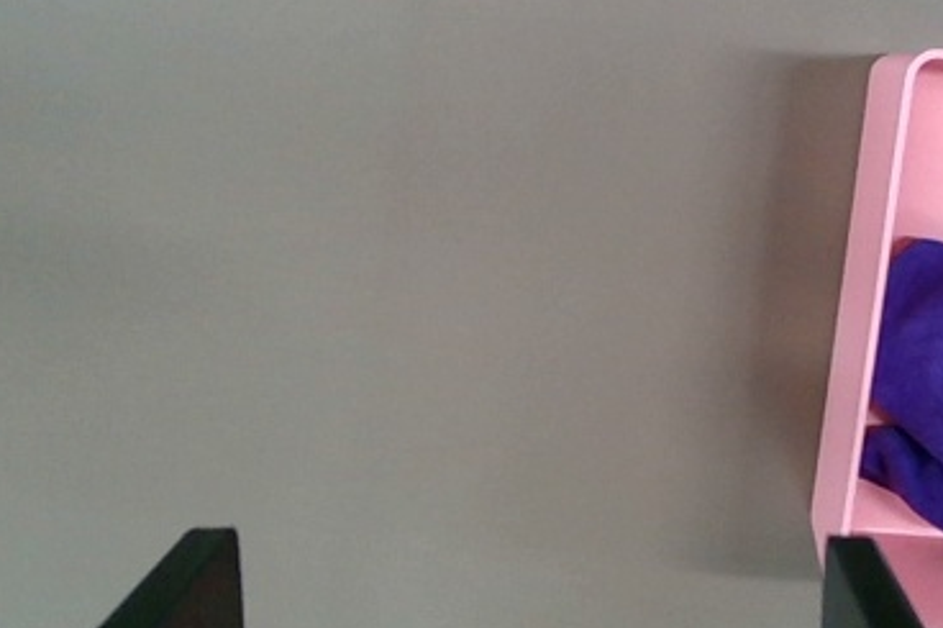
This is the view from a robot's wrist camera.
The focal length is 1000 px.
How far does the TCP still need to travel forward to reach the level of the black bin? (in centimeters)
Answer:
Not found.
